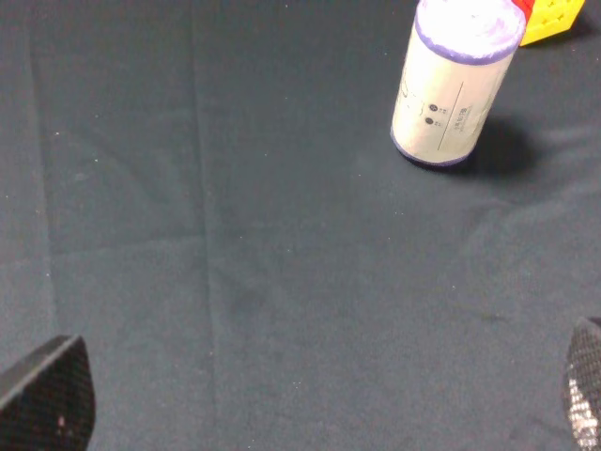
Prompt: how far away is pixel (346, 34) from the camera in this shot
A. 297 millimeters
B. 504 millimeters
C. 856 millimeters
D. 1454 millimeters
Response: B.

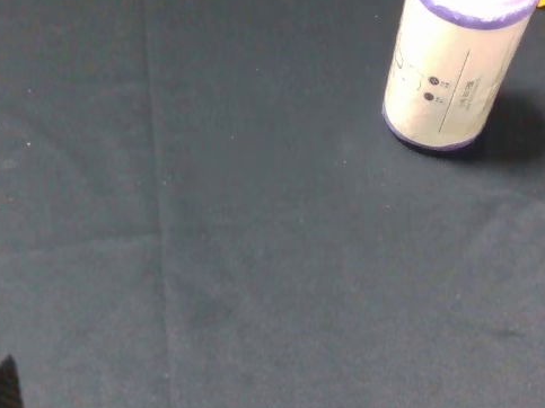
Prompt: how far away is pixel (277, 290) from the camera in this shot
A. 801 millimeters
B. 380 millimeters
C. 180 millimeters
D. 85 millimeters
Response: B.

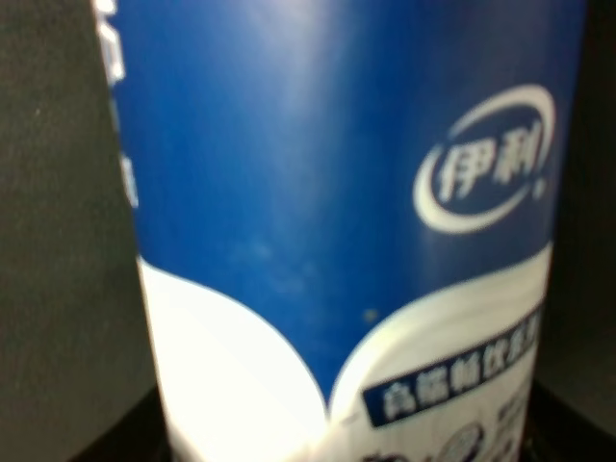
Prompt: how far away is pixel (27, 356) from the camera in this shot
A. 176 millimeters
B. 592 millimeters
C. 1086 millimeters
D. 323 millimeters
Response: A.

